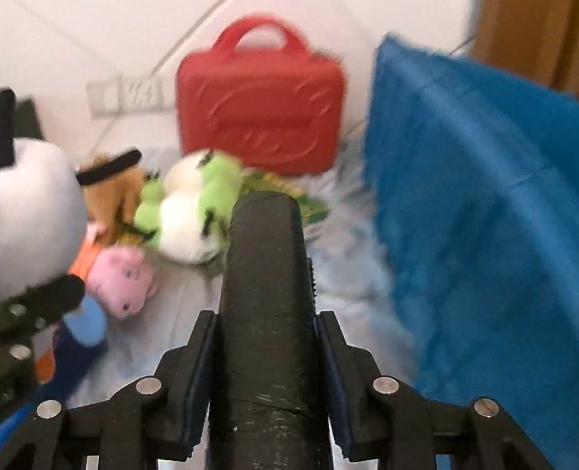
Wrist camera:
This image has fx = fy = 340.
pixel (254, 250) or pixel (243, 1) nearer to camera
Pixel (254, 250)

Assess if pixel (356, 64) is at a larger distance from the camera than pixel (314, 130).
Yes

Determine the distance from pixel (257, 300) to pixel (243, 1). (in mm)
About 638 millimeters

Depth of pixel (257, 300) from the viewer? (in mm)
About 111 millimeters

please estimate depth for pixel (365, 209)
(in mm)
About 590 millimeters

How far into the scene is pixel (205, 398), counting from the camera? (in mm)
About 83 millimeters

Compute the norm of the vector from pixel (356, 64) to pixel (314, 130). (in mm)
About 231 millimeters

